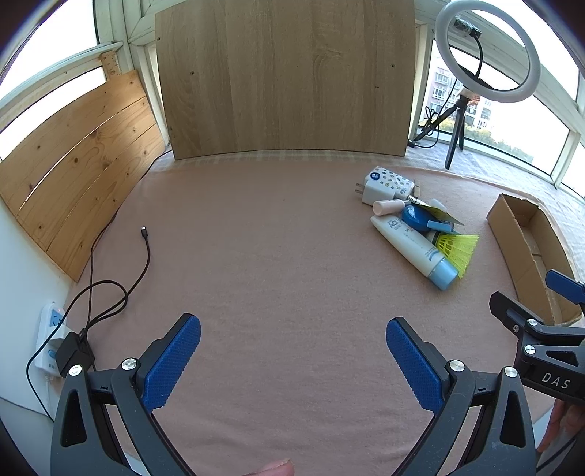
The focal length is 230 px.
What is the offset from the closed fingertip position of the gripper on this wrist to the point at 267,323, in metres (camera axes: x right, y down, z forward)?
(-0.028, 0.046, 0.107)

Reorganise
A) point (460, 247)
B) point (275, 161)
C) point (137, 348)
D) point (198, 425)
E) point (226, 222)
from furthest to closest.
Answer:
point (275, 161) > point (226, 222) > point (460, 247) > point (137, 348) > point (198, 425)

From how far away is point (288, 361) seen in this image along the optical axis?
0.694 ft

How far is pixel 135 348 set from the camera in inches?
8.42

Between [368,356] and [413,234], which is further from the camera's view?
[413,234]

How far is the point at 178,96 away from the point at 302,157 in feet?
1.049

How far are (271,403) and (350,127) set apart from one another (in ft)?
1.593

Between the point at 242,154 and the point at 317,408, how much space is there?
47.4 centimetres

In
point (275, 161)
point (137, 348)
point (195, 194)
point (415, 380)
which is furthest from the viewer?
point (275, 161)

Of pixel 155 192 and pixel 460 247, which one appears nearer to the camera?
pixel 460 247

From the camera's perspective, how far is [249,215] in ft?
1.111

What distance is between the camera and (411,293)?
0.248 metres

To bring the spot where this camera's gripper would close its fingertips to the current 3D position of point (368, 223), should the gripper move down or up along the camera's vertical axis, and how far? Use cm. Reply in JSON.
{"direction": "up", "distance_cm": 7.3}

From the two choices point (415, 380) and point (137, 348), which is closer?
point (415, 380)

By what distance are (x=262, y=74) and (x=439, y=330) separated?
20.29 inches

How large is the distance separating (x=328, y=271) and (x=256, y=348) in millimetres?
125

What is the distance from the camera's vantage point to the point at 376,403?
17.7 centimetres

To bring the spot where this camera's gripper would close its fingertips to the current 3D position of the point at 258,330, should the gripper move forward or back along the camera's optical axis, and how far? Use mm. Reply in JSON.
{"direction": "forward", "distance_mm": 103}

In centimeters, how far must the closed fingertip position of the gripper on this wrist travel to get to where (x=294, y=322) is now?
11.6

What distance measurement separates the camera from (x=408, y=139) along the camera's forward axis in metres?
0.495

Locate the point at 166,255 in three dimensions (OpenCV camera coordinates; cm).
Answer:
(-19.0, 1.0, 29.9)

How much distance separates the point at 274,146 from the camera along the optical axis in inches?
17.87

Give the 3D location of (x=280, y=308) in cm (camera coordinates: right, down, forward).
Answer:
(-1.5, 6.6, 24.7)

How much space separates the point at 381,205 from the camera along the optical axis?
28.8cm

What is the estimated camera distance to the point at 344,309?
0.796 ft

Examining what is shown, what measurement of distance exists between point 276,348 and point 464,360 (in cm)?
22.7

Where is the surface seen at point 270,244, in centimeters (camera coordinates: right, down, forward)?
(-3.1, -0.7, 30.3)
